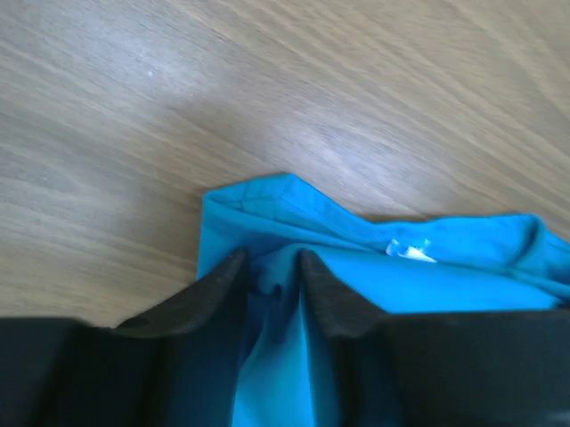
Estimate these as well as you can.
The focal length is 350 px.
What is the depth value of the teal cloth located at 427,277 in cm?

17.9

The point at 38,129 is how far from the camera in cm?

13.0

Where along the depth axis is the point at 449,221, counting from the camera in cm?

19.1

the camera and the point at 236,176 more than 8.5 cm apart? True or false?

True.

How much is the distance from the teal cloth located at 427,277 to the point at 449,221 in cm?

3.5

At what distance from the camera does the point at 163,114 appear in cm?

14.0

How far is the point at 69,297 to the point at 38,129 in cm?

7.0

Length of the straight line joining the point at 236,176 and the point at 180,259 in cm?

4.5

